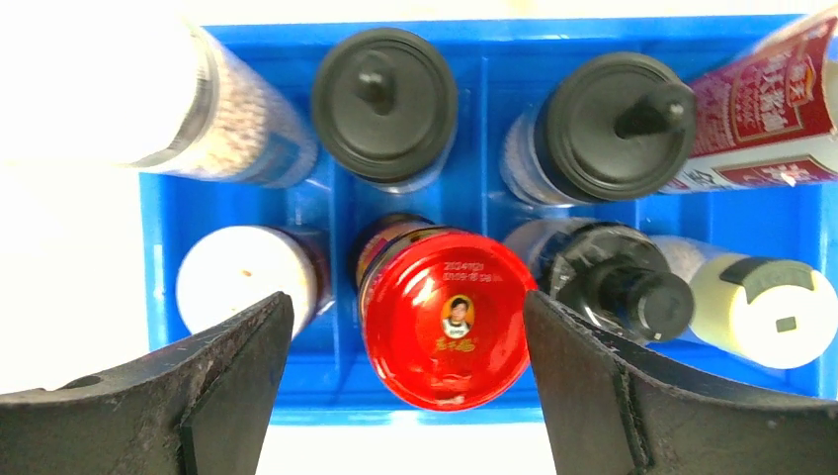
The gap from the gripper tips to the red-capped jar located at x=444, y=282 is around 1.4 cm.
From the end effector fingertips to the tray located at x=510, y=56 it is 14.7 cm.
